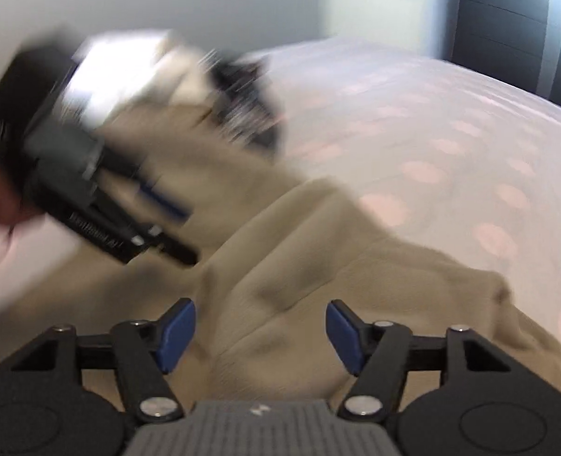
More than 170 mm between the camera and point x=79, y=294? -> Yep.
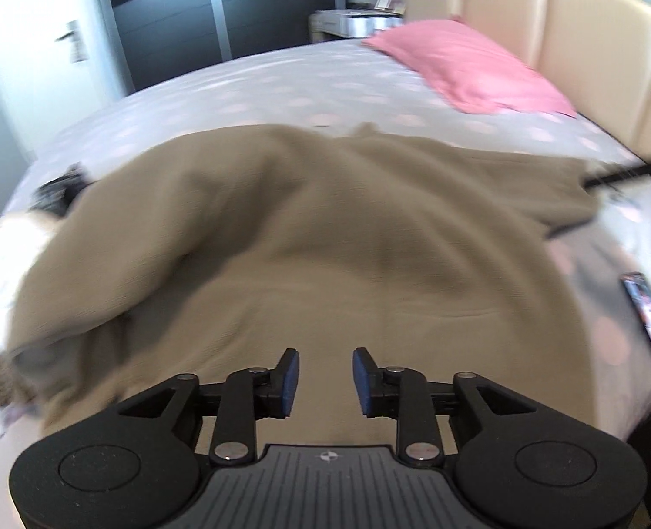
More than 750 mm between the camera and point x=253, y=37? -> Yep.
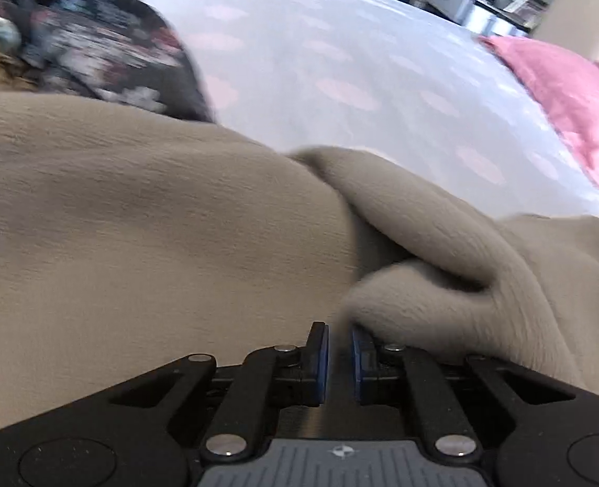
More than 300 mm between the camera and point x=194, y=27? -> Yep.
